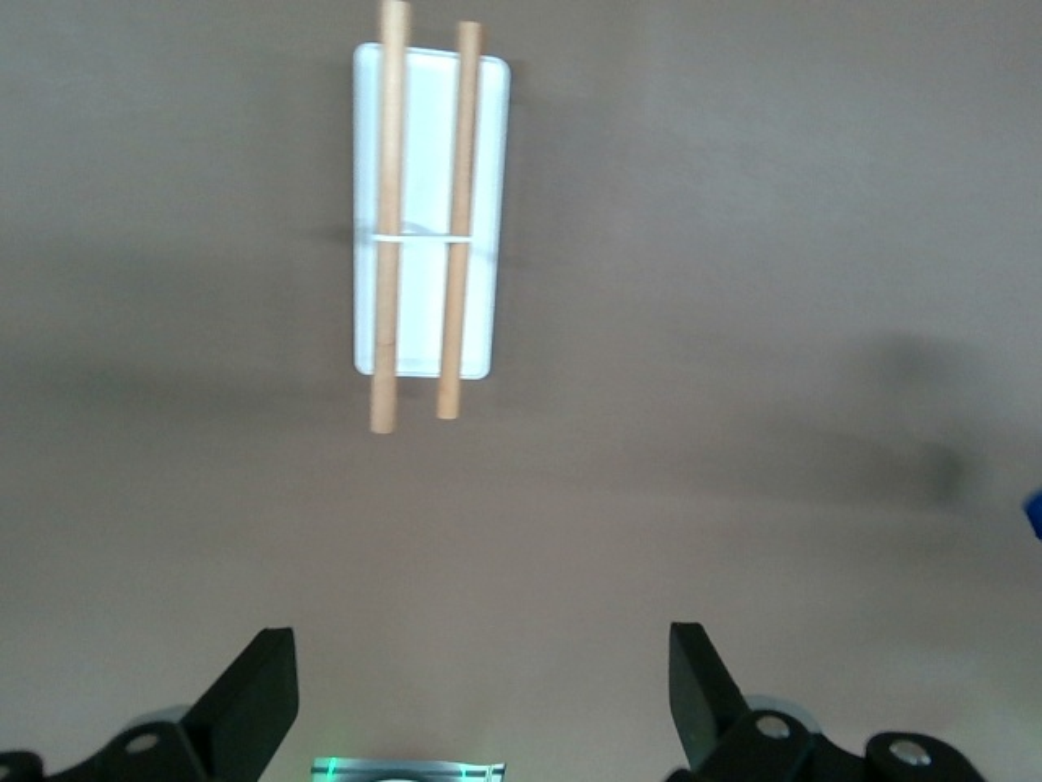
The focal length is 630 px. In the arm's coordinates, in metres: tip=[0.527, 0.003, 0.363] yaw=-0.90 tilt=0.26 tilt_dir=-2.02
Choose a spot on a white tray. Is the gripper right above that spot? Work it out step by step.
White tray: pixel (432, 72)
Going straight down, the gripper lands at: (461, 362)
Error right in the picture ~ -0.008 m
Error up in the picture ~ 0.191 m
Picture right, in the arm's axes = (cos(yaw), sin(yaw)) = (cos(-0.90), sin(-0.90)) = (0.622, -0.783)
Picture up, in the arm's axes = (-sin(yaw), cos(yaw)) = (0.783, 0.622)
Move = error right * picture right + error up * picture up = -0.008 * (0.622, -0.783) + 0.191 * (0.783, 0.622) = (0.145, 0.125) m
New position = tip + move = (0.527, 0.003) + (0.145, 0.125) = (0.672, 0.128) m
Length of the move = sqrt(0.145**2 + 0.125**2) = 0.191 m
Lined up (within 0.02 m)? 0.191 >= 0.02, so no
